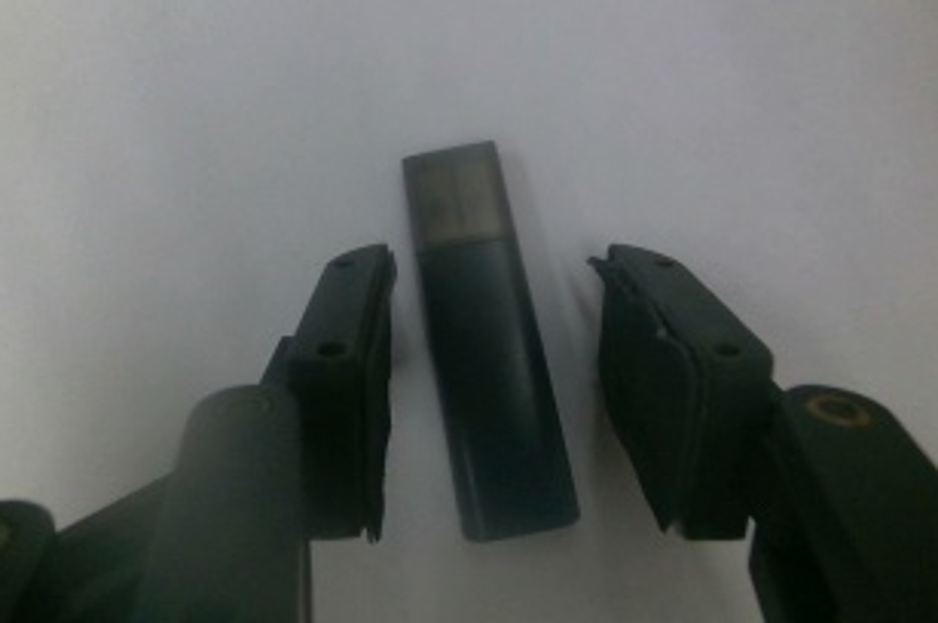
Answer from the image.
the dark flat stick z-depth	10.4 cm
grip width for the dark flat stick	1.7 cm
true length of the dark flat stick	6.1 cm
